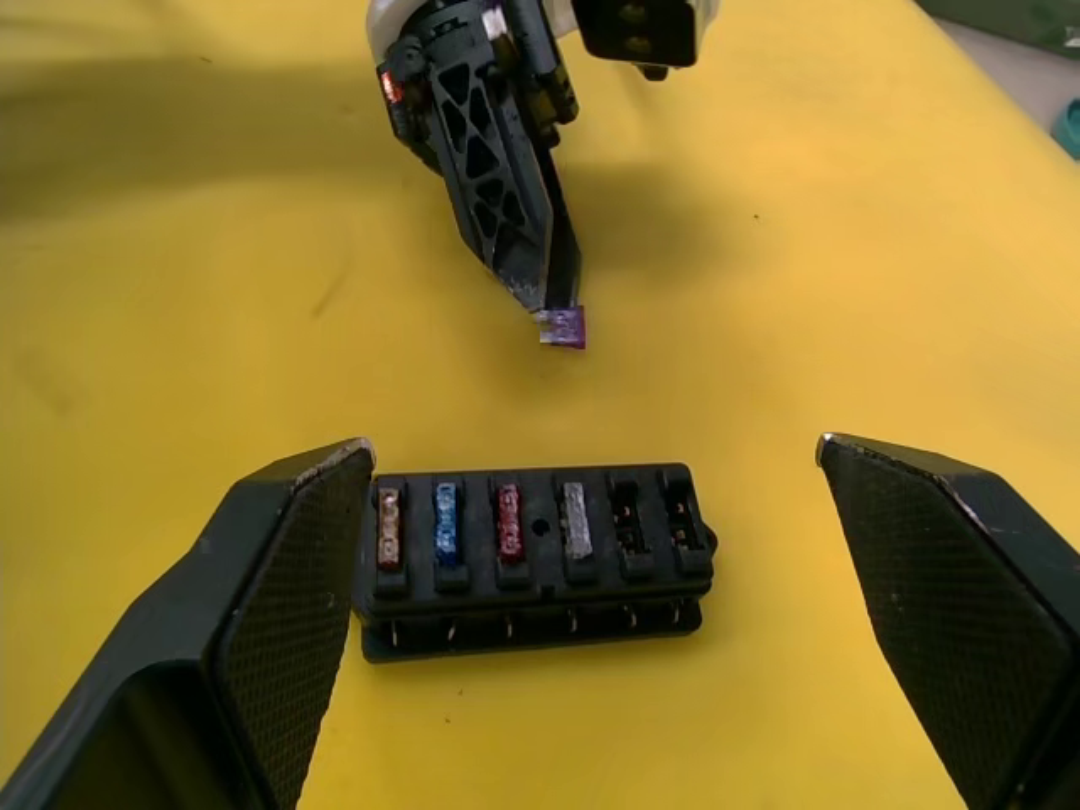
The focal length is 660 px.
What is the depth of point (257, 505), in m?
0.072
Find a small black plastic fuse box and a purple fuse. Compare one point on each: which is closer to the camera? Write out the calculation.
Small black plastic fuse box: at (567, 556), depth: about 16.2 cm
Purple fuse: at (561, 324), depth: about 22.5 cm
Depths: 16.2 < 22.5
Answer: small black plastic fuse box
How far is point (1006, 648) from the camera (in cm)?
6.4
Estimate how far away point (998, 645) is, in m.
0.065
